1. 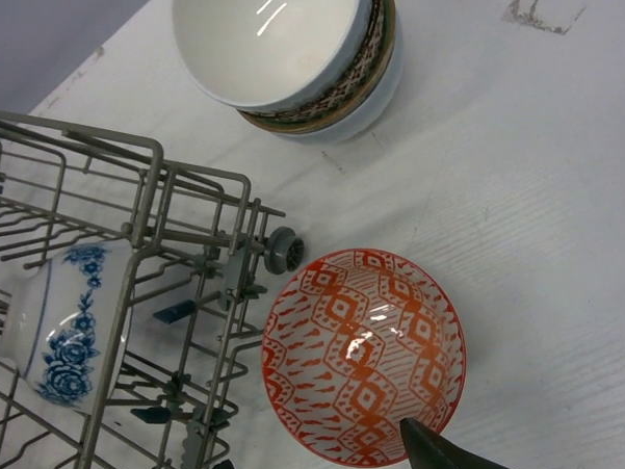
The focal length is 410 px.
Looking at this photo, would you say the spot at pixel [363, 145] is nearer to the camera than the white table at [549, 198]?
No

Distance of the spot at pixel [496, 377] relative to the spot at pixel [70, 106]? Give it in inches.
17.3 inches

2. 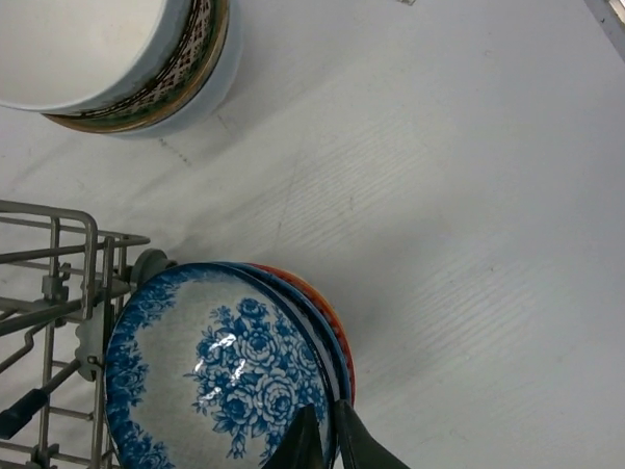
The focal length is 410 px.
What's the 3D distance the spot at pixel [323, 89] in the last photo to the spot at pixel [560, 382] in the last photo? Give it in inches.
8.7 inches

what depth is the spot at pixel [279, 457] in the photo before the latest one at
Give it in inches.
11.0 inches

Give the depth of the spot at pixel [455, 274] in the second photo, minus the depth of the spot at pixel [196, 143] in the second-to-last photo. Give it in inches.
-4.1 inches

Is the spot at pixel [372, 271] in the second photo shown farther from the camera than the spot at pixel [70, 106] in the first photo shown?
No

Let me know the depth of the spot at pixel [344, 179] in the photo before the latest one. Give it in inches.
10.8 inches

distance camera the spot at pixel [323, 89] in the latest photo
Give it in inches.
9.0 inches

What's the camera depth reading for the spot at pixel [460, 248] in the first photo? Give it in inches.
9.4 inches

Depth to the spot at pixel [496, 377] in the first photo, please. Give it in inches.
9.0 inches

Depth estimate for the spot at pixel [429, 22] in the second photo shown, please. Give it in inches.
8.5 inches

